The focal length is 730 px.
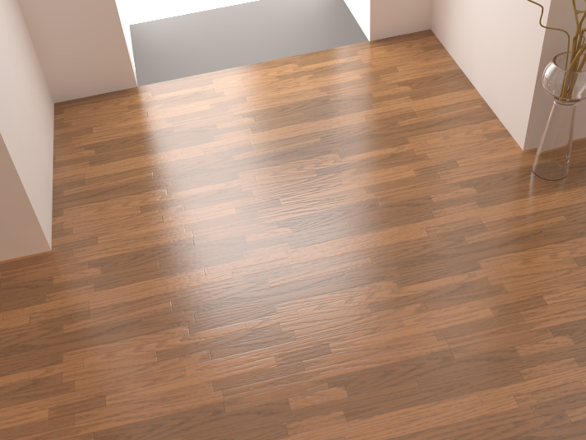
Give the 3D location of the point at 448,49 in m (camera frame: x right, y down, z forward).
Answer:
(0.82, -0.90, 3.88)

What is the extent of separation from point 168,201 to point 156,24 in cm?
169

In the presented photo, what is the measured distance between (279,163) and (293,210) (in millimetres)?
327

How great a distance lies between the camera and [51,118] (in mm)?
3653

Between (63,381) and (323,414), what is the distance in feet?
3.05

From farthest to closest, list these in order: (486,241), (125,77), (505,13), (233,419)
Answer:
(125,77)
(505,13)
(486,241)
(233,419)

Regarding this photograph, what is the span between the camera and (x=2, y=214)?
285cm

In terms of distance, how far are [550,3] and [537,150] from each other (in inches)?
24.6

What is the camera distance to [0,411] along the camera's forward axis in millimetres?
2495

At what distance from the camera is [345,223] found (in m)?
3.03

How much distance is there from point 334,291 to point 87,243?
1.08m

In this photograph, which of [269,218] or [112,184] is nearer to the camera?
[269,218]

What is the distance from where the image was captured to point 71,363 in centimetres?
262

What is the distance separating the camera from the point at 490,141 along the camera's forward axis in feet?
11.0

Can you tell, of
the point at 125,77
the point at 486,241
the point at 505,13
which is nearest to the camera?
the point at 486,241

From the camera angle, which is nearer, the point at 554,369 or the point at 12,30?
the point at 554,369

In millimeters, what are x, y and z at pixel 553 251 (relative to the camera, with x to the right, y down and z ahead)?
(998, 119, 2848)

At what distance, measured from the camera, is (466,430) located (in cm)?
234

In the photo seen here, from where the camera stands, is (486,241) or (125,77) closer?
(486,241)

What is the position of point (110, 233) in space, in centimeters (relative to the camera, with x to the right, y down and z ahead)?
(-78, 6, 308)

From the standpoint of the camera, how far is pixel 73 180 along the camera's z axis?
132 inches

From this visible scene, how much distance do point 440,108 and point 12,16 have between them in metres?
2.04

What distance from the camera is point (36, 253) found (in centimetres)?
303
